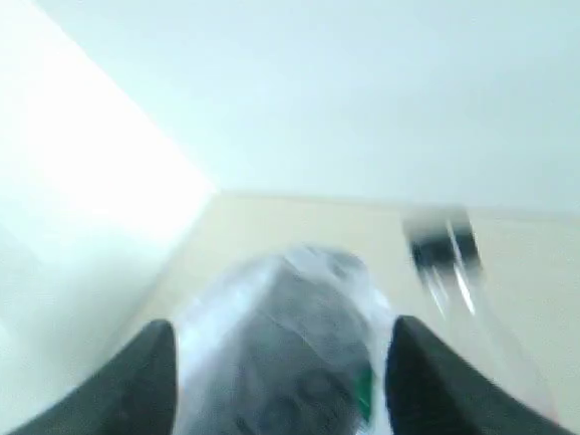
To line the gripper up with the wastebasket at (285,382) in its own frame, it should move 0.5 cm right and 21.0 cm down.
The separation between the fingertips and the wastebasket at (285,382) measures 32.9 cm.
